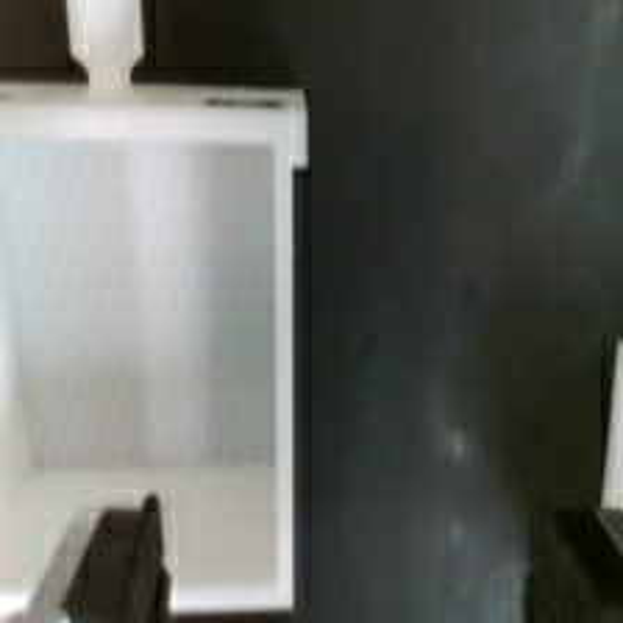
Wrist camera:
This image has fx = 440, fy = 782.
camera to the spot at (173, 521) distance pls
Roughly is fine.
15 centimetres
Checking: how far is the white tray at (154, 335) from the spot at (112, 271)? Roughly is fine.
2 centimetres
Kindly provide the distance between the spot at (326, 118) and the small knob at (104, 40). Roughly is fine.
7 centimetres
